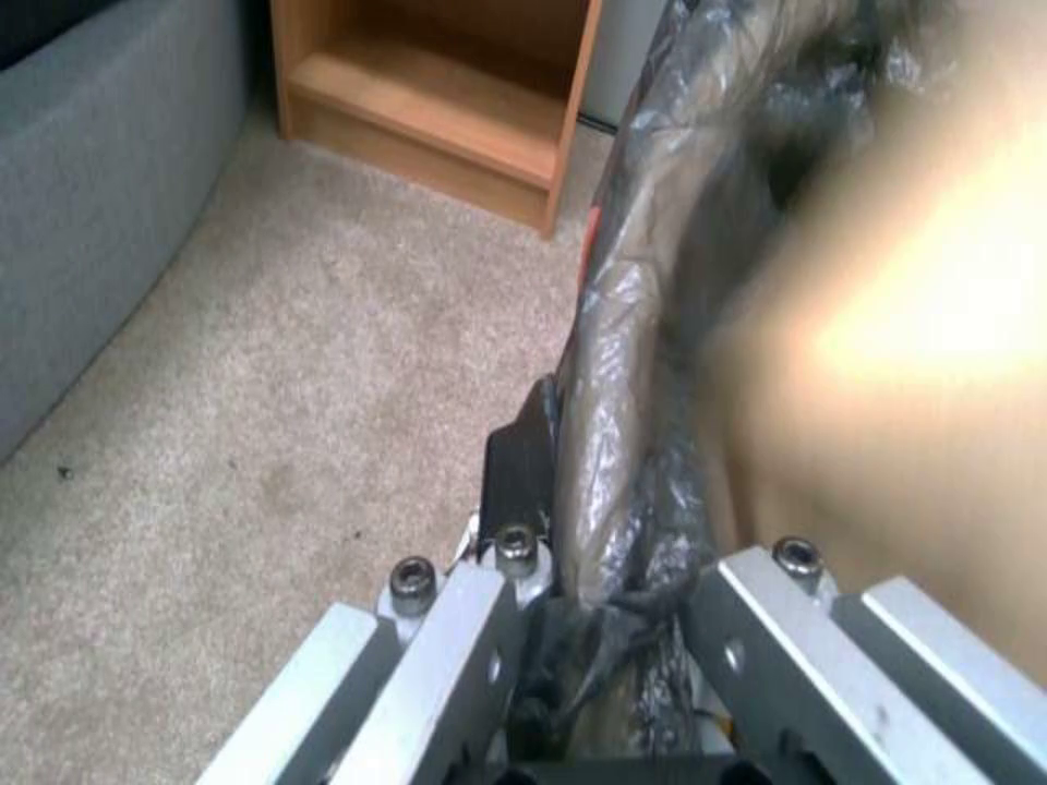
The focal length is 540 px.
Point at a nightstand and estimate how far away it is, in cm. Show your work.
Location: (437, 120)
Edges: (279, 118), (576, 118)
Span in the image = 576 - 279 = 297 px
Physical span ≈ 39.8 cm
Distance from the camera = focal length · physical span / span in the image = 540 · 39.8 / 297 = 72.4 cm
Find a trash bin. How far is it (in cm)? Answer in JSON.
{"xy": [622, 360], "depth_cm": 11.3}
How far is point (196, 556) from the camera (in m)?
0.419
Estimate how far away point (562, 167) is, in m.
0.683
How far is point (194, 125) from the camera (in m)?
0.559
